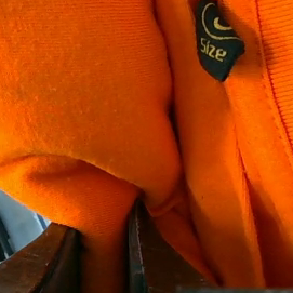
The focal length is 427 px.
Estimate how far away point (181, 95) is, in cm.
11.9
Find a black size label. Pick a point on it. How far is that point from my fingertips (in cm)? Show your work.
Where the fingertips would meet: pixel (108, 207), depth: about 14.9 cm
Black size label: pixel (214, 39), depth: about 9.6 cm
Forward = object depth - fingertip depth = 9.6 - 14.9 = -5.3 cm
Right of the fingertips: about 2.6 cm
Down from the fingertips: about -4.5 cm
Total distance = sqrt(forward^2 + right^2 + down^2) = sqrt((-5.3)^2 + 2.6^2 + (-4.5)^2) = 7.4 cm
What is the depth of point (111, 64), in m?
0.104
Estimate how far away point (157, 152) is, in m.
0.117
